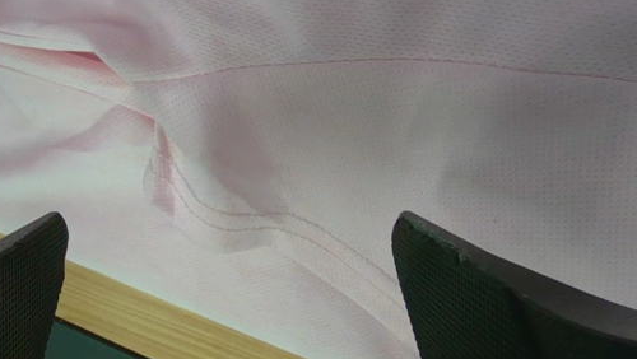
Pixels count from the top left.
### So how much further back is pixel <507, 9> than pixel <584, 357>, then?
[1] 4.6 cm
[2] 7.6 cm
[2] 7.6 cm

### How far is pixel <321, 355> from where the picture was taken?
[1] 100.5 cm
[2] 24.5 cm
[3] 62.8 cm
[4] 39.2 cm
[2] 24.5 cm

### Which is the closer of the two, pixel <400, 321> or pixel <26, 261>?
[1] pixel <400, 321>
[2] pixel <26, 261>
[2] pixel <26, 261>

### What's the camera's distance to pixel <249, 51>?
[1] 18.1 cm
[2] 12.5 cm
[1] 18.1 cm

